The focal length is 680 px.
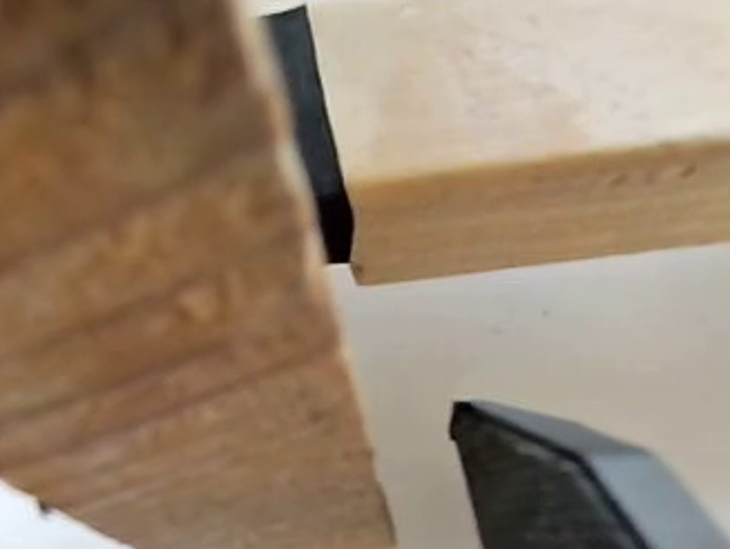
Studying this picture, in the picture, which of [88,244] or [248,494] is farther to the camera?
[248,494]

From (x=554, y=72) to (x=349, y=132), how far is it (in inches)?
0.99

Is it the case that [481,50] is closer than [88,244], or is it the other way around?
[88,244]

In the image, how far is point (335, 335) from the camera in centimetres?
4.9

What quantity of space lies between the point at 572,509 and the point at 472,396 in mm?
33

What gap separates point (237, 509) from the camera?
66 millimetres

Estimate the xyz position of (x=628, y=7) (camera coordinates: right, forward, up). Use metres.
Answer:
(0.030, 0.094, 0.031)

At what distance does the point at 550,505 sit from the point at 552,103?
0.045 metres

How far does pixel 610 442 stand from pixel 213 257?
5.5 centimetres

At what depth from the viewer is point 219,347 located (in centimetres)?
4.5

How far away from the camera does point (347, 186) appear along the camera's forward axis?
0.255ft

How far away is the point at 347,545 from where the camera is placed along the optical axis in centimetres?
8.5

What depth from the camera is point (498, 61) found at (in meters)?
0.089

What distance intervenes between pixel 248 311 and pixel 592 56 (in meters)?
0.063

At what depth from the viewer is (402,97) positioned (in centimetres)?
8.5

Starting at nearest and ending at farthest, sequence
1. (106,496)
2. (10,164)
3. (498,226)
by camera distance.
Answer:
(10,164), (106,496), (498,226)

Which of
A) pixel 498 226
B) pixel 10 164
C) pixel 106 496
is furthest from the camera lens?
pixel 498 226

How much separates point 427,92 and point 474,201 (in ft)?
0.048

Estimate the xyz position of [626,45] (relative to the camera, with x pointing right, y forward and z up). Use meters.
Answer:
(0.029, 0.090, 0.026)

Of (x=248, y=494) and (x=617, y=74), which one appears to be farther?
(x=617, y=74)

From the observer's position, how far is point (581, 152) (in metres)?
0.082

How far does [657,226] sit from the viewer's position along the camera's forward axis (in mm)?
90

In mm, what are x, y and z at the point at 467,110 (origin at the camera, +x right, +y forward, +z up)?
(11, 85, 18)
